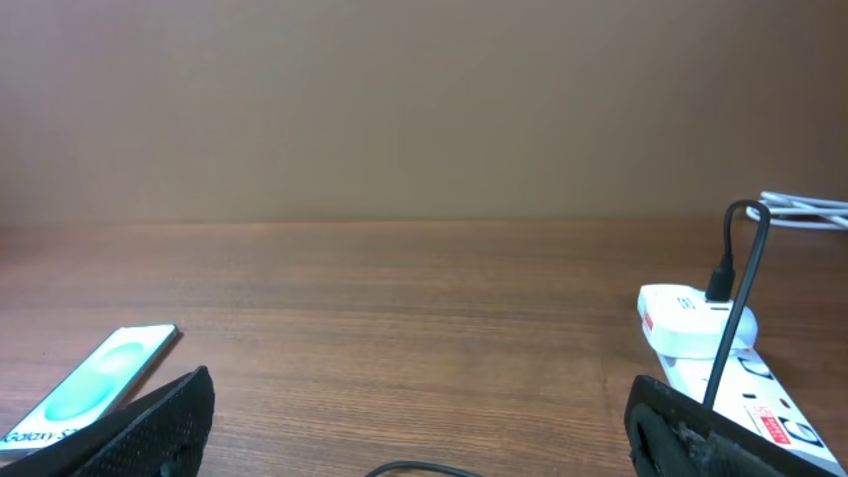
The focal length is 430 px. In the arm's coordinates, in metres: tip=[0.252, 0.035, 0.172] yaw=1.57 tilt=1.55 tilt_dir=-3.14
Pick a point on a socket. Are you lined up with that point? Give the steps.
Socket: pixel (753, 386)
Where the gripper would land if lowered vertically: below the picture
Error right in the picture ≈ 0.210 m
Error up in the picture ≈ 0.146 m
Picture right, in the arm's axes = (cos(yaw), sin(yaw)) = (cos(1.57), sin(1.57)) = (0.001, 1.000)
Picture up, in the arm's axes = (-sin(yaw), cos(yaw)) = (-1.000, 0.001)
Move = error right · picture right + error up · picture up = 0.210 · (0.001, 1.000) + 0.146 · (-1.000, 0.001) = (-0.146, 0.210) m
Target = tip + move = (0.252, 0.035) + (-0.146, 0.210) = (0.106, 0.245) m
Length of the move = √((-0.146)² + 0.210²) = 0.256 m
Lined up (within 0.02 m)? 0.256 ≥ 0.02, so no
